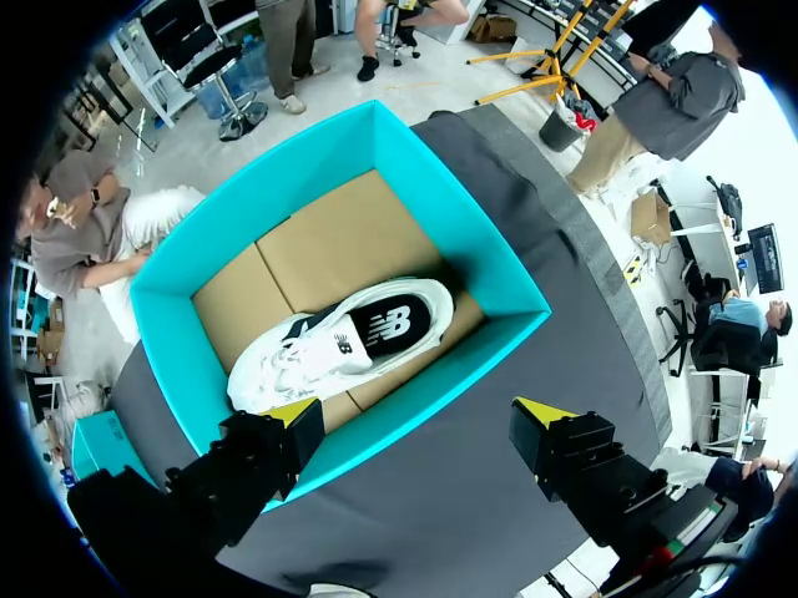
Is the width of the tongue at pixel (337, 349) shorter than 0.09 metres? Yes.
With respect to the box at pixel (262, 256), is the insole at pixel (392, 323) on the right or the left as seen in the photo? Right.
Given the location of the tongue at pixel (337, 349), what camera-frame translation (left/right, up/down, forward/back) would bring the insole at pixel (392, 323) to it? Left 0.045 metres, down 0.021 metres, back 0.060 metres.
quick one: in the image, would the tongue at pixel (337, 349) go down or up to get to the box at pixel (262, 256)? Up.
